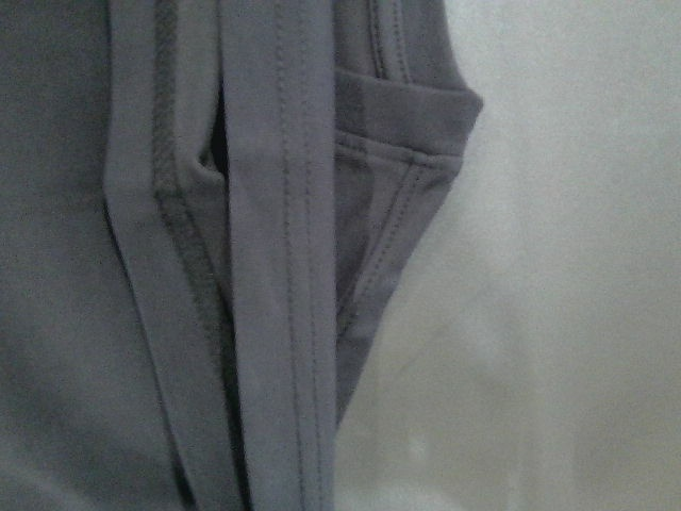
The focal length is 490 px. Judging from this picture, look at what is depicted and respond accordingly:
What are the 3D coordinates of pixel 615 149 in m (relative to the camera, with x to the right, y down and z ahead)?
(0.088, -0.034, 0.158)

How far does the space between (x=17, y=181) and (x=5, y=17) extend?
42mm

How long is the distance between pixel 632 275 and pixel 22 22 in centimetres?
19.3

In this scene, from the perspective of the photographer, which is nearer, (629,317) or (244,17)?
(244,17)

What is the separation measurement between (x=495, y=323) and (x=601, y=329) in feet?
0.121

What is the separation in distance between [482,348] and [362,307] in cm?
4.1

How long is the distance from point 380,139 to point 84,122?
8.1cm

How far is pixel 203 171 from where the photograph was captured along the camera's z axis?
13.1cm

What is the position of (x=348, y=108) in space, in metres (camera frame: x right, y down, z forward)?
(0.002, -0.042, 0.142)

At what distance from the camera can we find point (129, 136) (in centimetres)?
13.2

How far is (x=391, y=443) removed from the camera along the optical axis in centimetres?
14.9

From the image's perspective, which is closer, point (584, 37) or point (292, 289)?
point (292, 289)

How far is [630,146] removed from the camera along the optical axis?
6.24 inches

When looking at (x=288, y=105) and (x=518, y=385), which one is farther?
(x=518, y=385)

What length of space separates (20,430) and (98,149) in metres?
0.078

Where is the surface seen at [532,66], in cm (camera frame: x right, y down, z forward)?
(5.9, -5.8, 15.2)

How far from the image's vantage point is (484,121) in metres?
0.150

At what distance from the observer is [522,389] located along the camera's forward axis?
0.510 feet

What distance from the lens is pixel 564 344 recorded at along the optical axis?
0.516ft

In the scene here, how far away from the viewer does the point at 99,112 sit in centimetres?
13.3

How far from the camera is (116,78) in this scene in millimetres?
131
